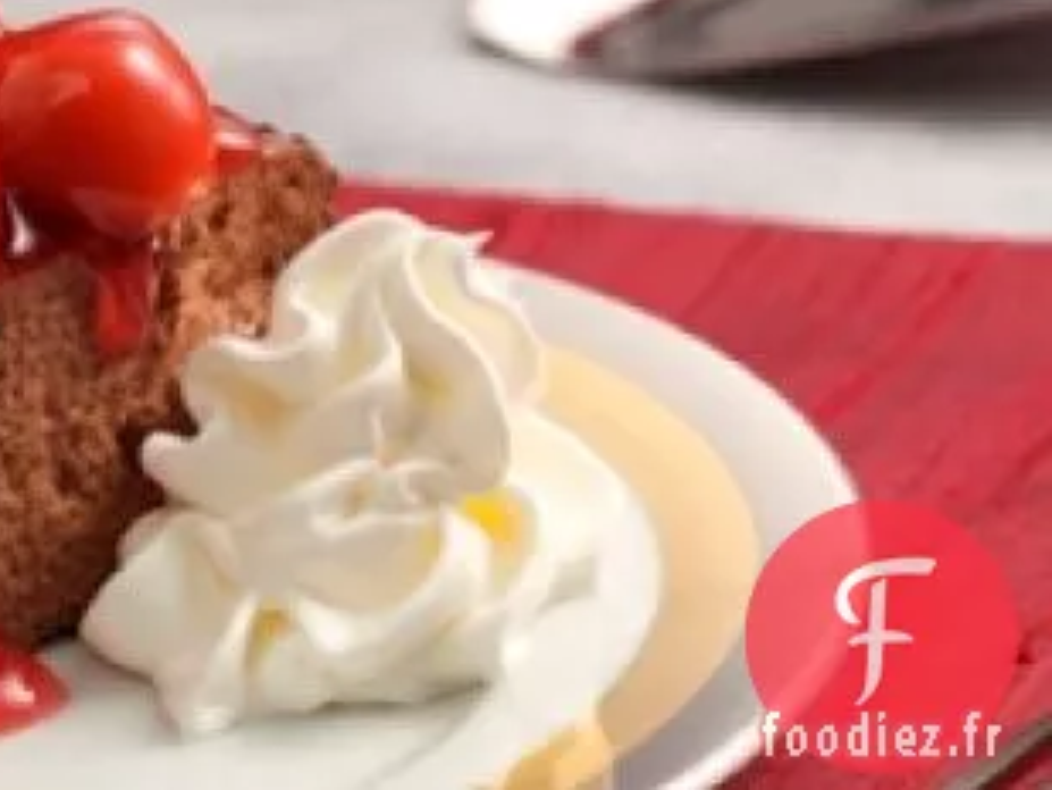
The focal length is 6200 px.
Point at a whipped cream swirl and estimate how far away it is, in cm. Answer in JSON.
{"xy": [355, 492], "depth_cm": 54.5}
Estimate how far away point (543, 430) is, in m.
0.563
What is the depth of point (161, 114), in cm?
55.2
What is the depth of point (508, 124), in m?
0.701
